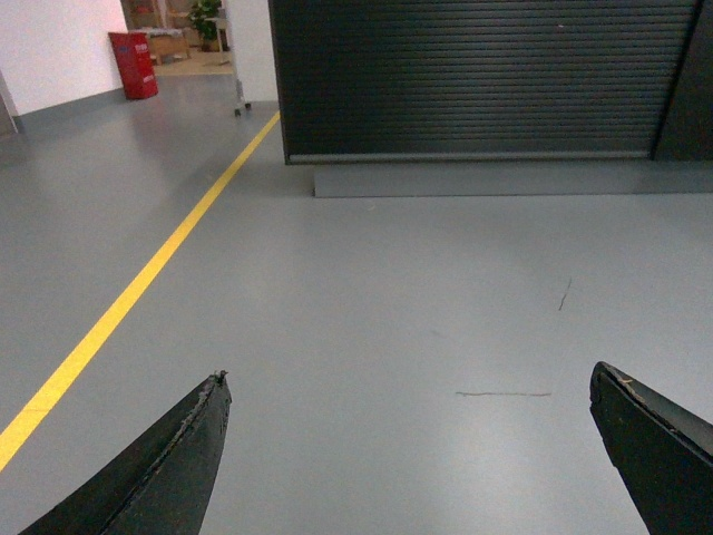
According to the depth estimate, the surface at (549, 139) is 154 centimeters from the camera.
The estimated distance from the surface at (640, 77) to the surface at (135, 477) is 178 centimeters.
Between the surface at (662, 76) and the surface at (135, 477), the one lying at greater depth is the surface at (662, 76).
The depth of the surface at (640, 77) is 144 centimeters.
